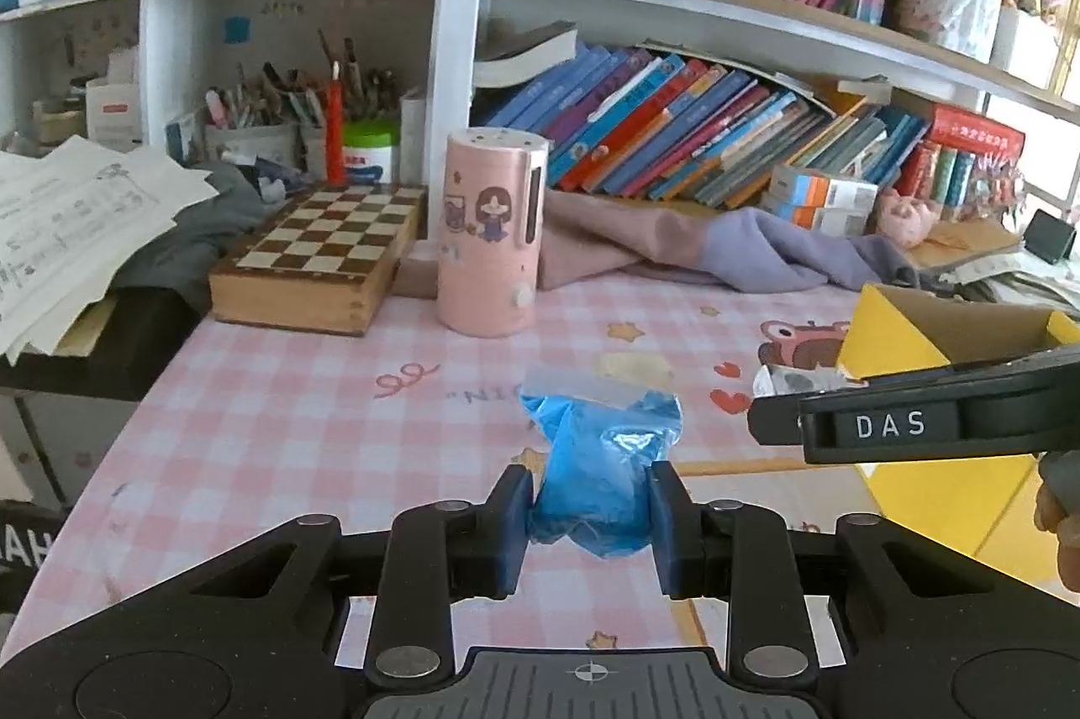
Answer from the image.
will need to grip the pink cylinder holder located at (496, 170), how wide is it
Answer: about 8.1 cm
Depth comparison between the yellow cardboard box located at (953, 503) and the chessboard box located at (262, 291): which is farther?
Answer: the chessboard box
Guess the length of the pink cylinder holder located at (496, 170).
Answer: about 17.6 cm
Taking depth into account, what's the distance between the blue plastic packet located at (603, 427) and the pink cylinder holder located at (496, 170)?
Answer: about 35.9 cm
